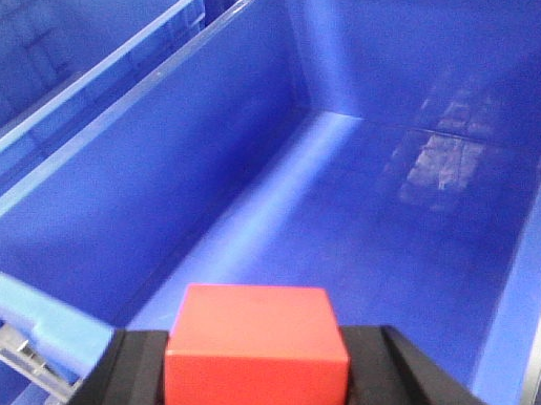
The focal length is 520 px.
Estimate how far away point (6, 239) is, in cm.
36.5
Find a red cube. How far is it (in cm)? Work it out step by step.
Pixel: (256, 359)
Edges: (165, 388), (346, 388)
Size in the image = 346 − 165 = 181 px
Actual size ≈ 3.3 cm
Depth = focal length × actual size / size in the image = 520 × 3.3 / 181 = 9.5 cm
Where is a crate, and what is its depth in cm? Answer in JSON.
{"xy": [382, 155], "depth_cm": 57.5}
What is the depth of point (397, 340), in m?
0.10
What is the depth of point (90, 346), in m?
0.27
